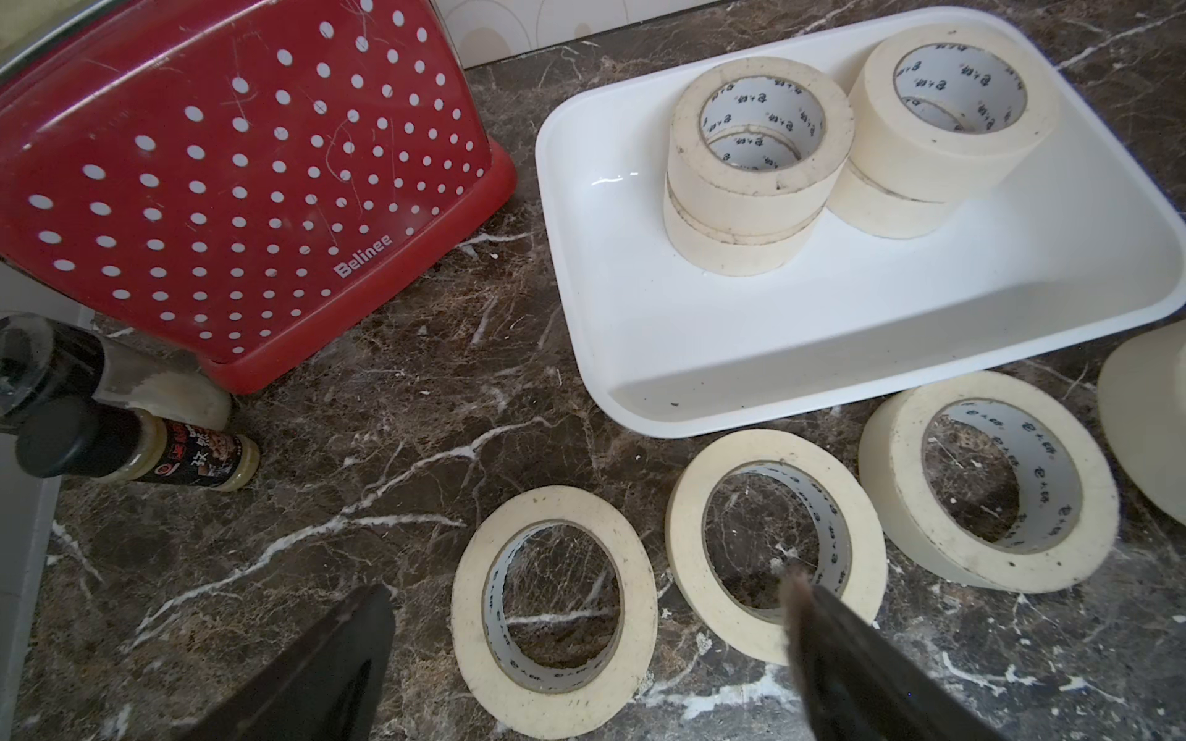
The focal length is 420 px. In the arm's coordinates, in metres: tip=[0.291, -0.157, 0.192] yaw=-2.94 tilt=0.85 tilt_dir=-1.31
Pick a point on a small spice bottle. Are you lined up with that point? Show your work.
Small spice bottle: pixel (130, 449)
Going straight down, the gripper lands at: (610, 568)
Gap right in the picture: about -0.264 m
Gap up in the picture: about 0.062 m
Picture right, in the arm's axes = (cos(yaw), sin(yaw)) = (cos(-2.94), sin(-2.94)) = (-0.980, -0.200)
Picture up, in the arm's axes = (-sin(yaw), cos(yaw)) = (0.200, -0.980)
Move = gap right * picture right + gap up * picture up = -0.264 * (-0.980, -0.200) + 0.062 * (0.200, -0.980) = (0.271, -0.008) m
Goal = tip + move = (0.291, -0.157) + (0.271, -0.008) = (0.562, -0.165) m
Distance to move = sqrt(0.271^2 + (-0.008)^2) = 0.271 m
Lined up (within 0.02 m)? 0.271 >= 0.02, so no
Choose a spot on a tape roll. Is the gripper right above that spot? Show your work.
Tape roll: pixel (1052, 549)
Going straight down, the gripper lands at: (610, 568)
Gap right in the picture: about 0.235 m
Gap up in the picture: about 0.009 m
Picture right, in the arm's axes = (cos(yaw), sin(yaw)) = (cos(-2.94), sin(-2.94)) = (-0.980, -0.200)
Picture up, in the arm's axes = (-sin(yaw), cos(yaw)) = (0.200, -0.980)
Move = gap right * picture right + gap up * picture up = 0.235 * (-0.980, -0.200) + 0.009 * (0.200, -0.980) = (-0.228, -0.056) m
Goal = tip + move = (0.291, -0.157) + (-0.228, -0.056) = (0.063, -0.213) m
Distance to move = sqrt((-0.228)^2 + (-0.056)^2) = 0.235 m
Lined up (within 0.02 m)? 0.235 >= 0.02, so no
